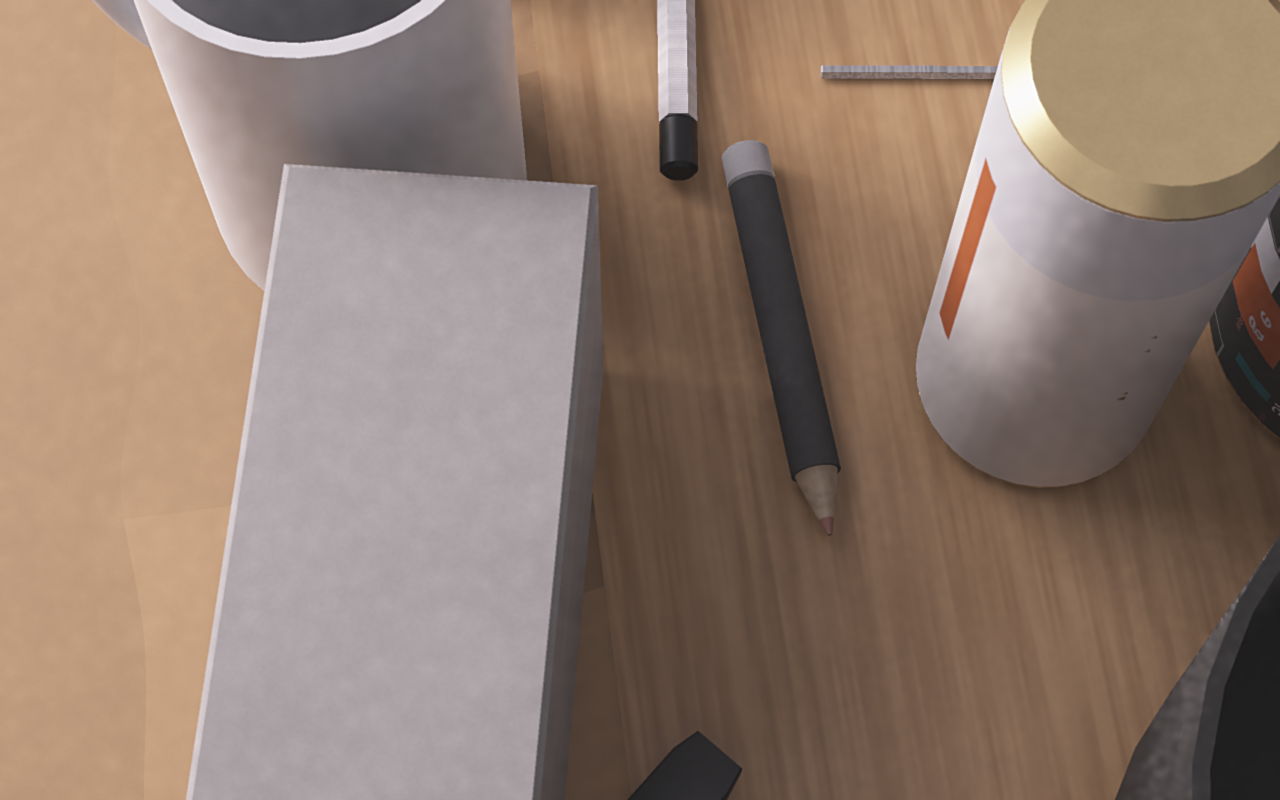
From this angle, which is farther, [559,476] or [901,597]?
[901,597]

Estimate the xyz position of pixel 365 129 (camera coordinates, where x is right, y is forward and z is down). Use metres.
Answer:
(-0.052, 0.427, -0.051)

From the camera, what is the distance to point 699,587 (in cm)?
48.1

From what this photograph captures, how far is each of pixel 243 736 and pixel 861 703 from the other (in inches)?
5.75

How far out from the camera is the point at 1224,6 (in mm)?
380

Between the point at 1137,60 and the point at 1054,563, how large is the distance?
0.463 ft

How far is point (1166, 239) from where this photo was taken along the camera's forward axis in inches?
14.81

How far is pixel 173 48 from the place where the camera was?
16.36 inches

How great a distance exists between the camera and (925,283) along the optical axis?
0.509 metres

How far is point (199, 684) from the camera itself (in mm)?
473

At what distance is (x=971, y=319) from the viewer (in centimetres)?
43.8

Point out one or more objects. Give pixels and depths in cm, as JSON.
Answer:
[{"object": "pen", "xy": [783, 326], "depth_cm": 49.3}]

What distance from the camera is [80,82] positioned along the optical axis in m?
0.529

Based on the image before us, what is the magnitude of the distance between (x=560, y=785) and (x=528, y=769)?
6.5 cm

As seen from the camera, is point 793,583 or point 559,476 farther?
point 793,583

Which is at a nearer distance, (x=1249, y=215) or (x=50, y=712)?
(x=1249, y=215)

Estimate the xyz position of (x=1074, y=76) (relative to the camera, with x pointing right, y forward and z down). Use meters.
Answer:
(0.072, 0.375, -0.054)

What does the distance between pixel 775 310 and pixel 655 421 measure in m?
0.036
